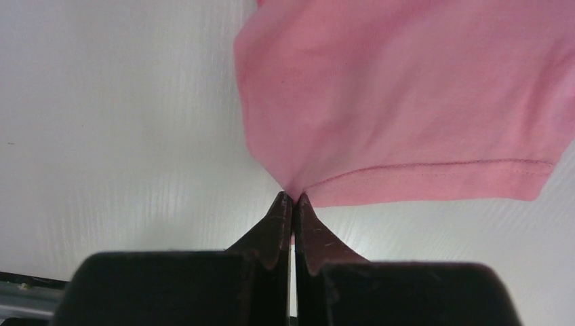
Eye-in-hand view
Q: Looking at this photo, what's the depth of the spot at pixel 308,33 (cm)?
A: 12.5 cm
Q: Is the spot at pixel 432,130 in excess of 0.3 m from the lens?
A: No
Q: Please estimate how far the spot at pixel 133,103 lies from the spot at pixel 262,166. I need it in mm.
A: 73 mm
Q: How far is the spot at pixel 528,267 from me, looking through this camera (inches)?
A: 7.7 in
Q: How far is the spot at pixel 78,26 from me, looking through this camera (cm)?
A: 13.1 cm
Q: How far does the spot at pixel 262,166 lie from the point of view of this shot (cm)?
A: 16.2 cm
